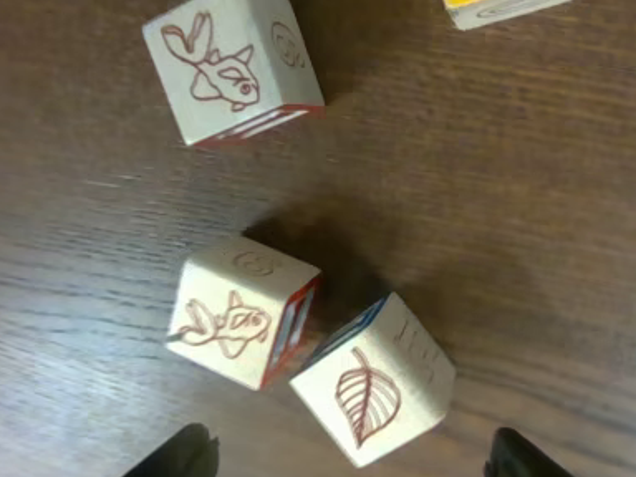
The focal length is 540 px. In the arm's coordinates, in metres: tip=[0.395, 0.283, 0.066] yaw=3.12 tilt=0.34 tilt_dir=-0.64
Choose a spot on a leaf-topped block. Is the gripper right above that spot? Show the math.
Leaf-topped block: pixel (373, 381)
Spot straight below the gripper: (397, 356)
Gap right in the image ≈ -0.006 m
Gap up in the image ≈ -0.006 m
Image right, in the arm's axes = (cos(yaw), sin(yaw)) = (cos(3.12), sin(3.12)) = (-1.000, 0.022)
Image up, in the arm's axes = (-sin(yaw), cos(yaw)) = (-0.022, -1.000)
Move = gap right × image right + gap up × image up = -0.006 × (-1.000, 0.022) + (-0.006) × (-0.022, -1.000) = (0.006, 0.006) m
New position = tip + move = (0.395, 0.283) + (0.006, 0.006) = (0.401, 0.289) m
Length of the move = √(0.006² + 0.006²) = 0.008 m
Lined up (within 0.02 m)? 0.008 < 0.02, so yes
